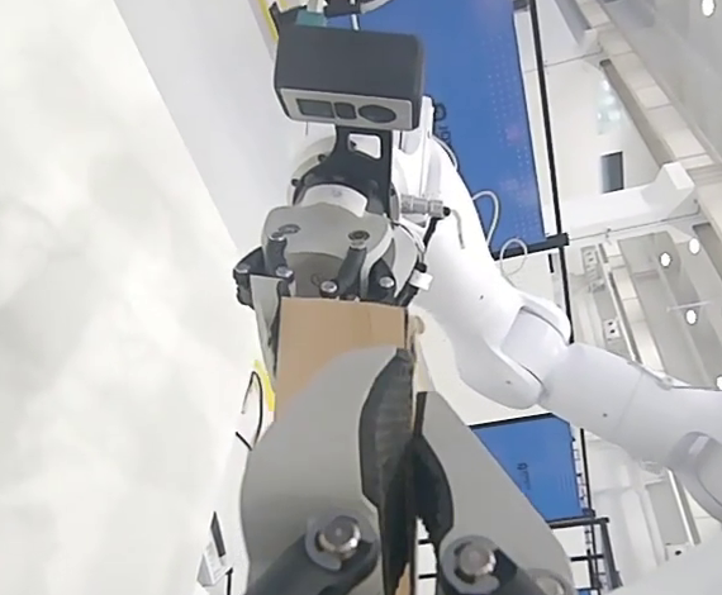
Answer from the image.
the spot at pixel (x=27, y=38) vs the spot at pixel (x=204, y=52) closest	the spot at pixel (x=27, y=38)
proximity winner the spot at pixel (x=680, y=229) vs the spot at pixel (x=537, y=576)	the spot at pixel (x=537, y=576)
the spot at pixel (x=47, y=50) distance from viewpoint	51 cm
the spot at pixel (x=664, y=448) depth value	59 cm
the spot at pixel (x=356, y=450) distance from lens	10 cm
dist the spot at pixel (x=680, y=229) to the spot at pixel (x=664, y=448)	627 cm
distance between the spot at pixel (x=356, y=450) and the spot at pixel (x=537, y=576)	4 cm
